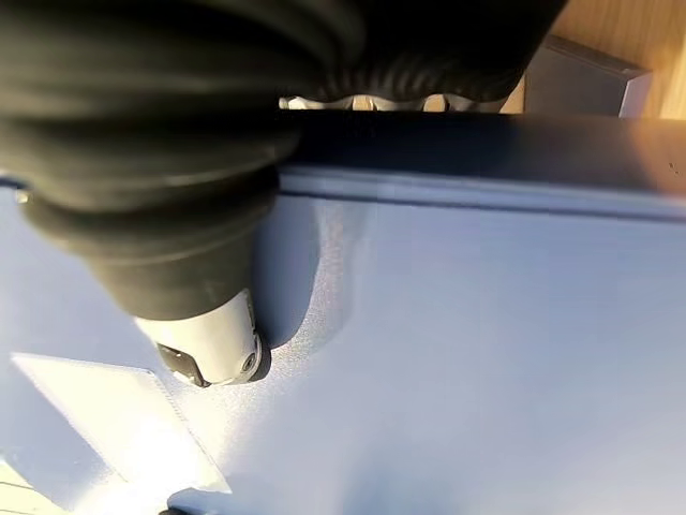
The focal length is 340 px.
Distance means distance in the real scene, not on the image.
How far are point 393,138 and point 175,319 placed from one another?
0.061m

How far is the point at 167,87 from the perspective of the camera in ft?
0.150

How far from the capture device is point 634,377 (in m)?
0.089

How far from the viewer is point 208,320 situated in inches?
3.02

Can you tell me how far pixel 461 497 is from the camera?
0.141 metres

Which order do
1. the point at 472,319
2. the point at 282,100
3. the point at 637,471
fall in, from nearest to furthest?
the point at 282,100
the point at 472,319
the point at 637,471

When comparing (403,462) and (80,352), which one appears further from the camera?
(403,462)

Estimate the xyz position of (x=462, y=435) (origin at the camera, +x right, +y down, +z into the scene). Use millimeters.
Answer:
(47, 56, 117)

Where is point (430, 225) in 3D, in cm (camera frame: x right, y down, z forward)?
(2.2, -1.0, 7.2)

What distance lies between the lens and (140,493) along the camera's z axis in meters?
0.191

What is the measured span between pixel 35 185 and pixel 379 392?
99 mm

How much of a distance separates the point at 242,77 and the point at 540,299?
0.254 ft

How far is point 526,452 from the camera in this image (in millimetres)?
117

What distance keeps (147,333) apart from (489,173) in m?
0.082

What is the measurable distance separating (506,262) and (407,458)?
0.094 metres

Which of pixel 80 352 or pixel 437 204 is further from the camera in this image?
pixel 80 352

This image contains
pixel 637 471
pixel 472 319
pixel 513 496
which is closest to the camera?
pixel 472 319

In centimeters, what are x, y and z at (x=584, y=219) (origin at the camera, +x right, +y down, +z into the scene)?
(5.0, -1.1, 6.6)

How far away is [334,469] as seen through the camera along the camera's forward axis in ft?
0.475

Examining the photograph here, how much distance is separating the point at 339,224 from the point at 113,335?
8.2 cm

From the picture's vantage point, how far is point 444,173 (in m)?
0.067

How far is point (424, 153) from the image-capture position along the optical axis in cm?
7.1

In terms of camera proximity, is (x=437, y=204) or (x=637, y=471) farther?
(x=637, y=471)
